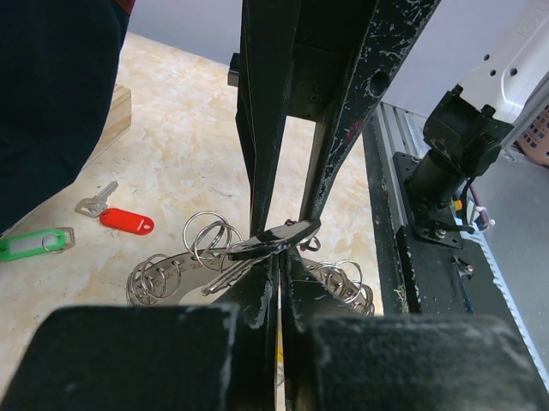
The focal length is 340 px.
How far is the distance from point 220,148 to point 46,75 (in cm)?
24.0

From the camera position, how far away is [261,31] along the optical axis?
117mm

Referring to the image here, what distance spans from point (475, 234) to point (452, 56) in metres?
0.392

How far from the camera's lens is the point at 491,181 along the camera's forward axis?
60.0 centimetres

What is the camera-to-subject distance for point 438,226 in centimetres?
43.6

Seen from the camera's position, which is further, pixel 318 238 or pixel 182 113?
pixel 182 113

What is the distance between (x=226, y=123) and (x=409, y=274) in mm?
318

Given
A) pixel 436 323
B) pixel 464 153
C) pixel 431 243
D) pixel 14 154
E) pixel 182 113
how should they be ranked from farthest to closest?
pixel 182 113 > pixel 431 243 > pixel 464 153 > pixel 14 154 > pixel 436 323

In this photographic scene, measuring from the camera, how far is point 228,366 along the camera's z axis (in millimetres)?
33

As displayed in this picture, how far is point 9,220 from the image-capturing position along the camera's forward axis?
0.733ft

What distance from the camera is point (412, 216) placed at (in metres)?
0.440

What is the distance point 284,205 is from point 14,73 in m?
0.270

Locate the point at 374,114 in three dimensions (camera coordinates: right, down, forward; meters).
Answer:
(0.201, -0.193, 0.703)

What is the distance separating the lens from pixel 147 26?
2.237 feet

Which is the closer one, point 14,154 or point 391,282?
point 14,154

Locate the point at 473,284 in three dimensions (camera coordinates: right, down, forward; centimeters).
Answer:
(22.4, 9.1, 38.2)

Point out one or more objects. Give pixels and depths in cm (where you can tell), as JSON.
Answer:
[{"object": "green-tagged key", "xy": [30, 244], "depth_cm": 26.7}, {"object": "keyring", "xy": [163, 278]}, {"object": "red-tagged key", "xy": [126, 221], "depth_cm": 31.0}, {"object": "table", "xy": [190, 145], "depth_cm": 42.7}]

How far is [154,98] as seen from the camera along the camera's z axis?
0.483 meters
